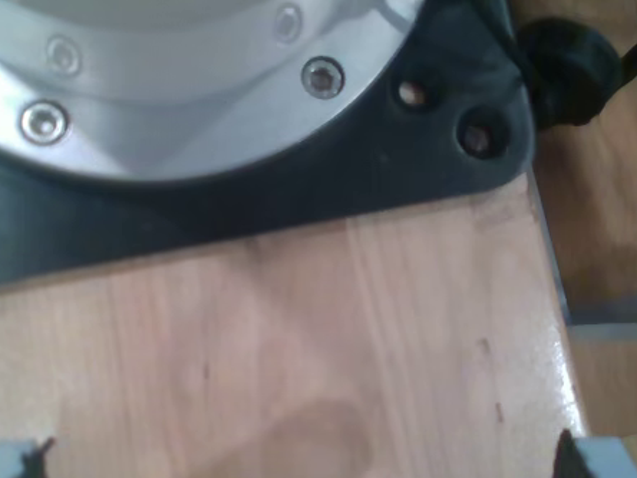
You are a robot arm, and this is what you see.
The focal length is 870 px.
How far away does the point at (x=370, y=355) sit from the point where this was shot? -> Approximately 18.0 cm
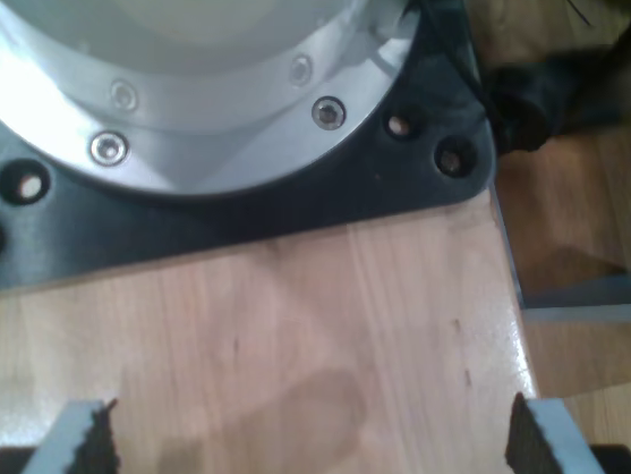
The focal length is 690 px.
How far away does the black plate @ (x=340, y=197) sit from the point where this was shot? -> Approximately 17.5 cm
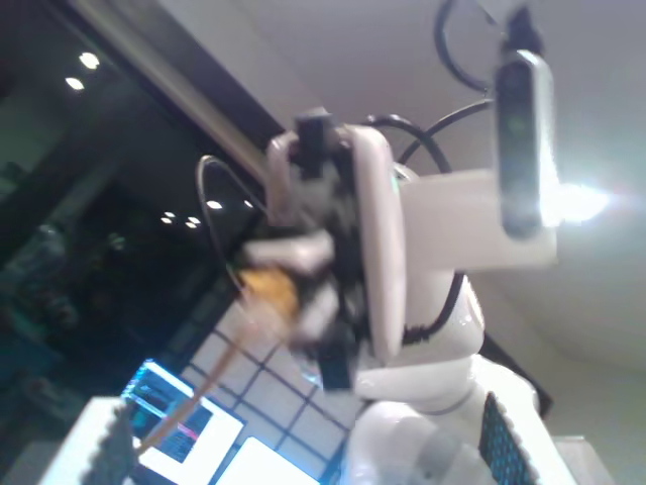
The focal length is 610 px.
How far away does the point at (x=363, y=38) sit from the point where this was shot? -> Approximately 228.1 cm
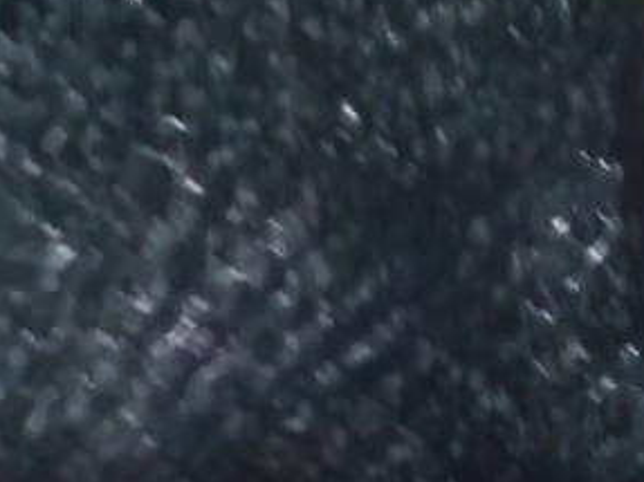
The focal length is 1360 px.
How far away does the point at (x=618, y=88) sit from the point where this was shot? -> Approximately 29.2 cm
